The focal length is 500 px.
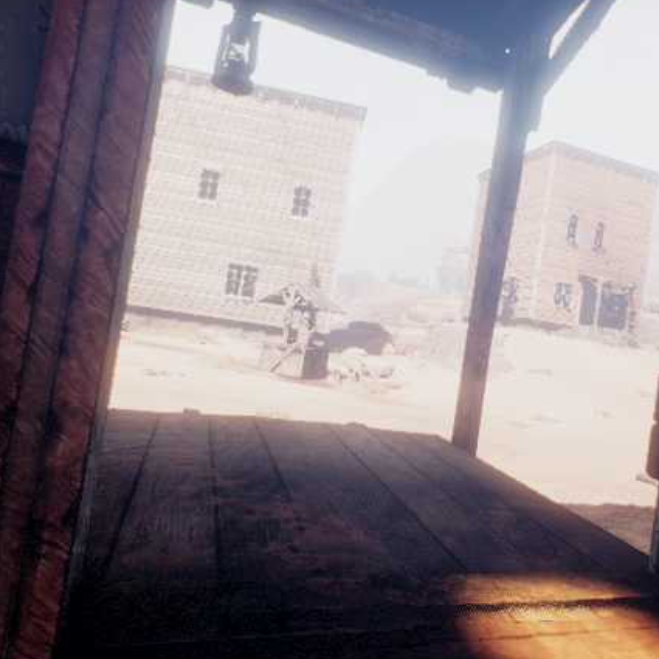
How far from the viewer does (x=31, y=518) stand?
30.6 inches

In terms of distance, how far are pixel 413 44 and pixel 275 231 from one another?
19.2 metres

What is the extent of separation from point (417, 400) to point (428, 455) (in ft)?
31.5

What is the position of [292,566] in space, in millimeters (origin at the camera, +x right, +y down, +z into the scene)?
(-90, 612, 1328)

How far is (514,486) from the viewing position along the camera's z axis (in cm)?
235

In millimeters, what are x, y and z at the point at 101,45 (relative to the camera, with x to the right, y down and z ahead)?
(-339, -427, 755)

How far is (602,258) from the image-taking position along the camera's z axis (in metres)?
28.4

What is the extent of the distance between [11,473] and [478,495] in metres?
1.81

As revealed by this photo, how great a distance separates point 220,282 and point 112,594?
2133 cm

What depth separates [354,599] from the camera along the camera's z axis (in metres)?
1.14

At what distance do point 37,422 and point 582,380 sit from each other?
1758 centimetres

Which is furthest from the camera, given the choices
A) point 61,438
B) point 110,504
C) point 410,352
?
point 410,352

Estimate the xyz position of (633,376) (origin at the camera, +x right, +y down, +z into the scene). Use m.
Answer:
(10.95, 1.65, 17.09)

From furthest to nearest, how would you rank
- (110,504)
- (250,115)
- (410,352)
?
(410,352) > (250,115) > (110,504)

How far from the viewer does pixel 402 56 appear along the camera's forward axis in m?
3.13

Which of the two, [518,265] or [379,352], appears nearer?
[379,352]

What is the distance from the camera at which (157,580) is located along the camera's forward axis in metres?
1.13

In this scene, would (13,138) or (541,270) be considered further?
(541,270)

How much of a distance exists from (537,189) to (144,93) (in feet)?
103

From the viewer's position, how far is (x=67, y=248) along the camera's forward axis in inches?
30.1

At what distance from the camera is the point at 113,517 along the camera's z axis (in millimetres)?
1514

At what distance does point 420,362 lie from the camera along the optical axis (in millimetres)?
22853

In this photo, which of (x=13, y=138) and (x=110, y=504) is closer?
(x=13, y=138)
